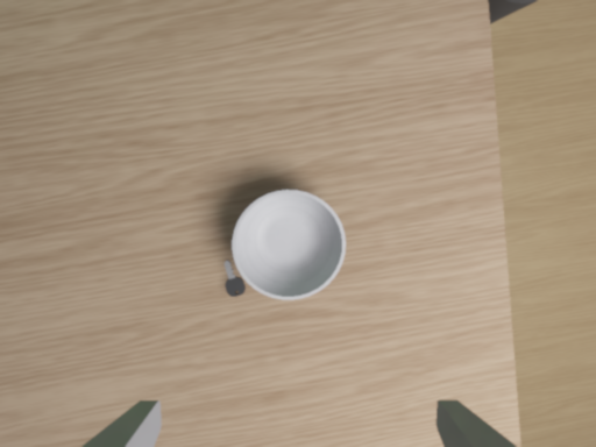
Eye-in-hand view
How far is the bowl @ [289, 245] from where the picture was taken?
Answer: About 45.5 cm
How far is the point at [29, 69] from where the picture was taken?
Answer: About 41.4 cm
How far is the key @ [233, 282] from where the picture was taken?
Answer: About 46.1 cm
How far is the point at [111, 307] from where the picture was taken?
Answer: About 46.4 cm
How far is the point at [306, 439] from where the picture was taken?
Answer: About 50.5 cm
How far is the point at [320, 297] from where the picture was taken?
Answer: About 47.2 cm
Distance of the point at [160, 13] from the lens?
Answer: About 41.0 cm
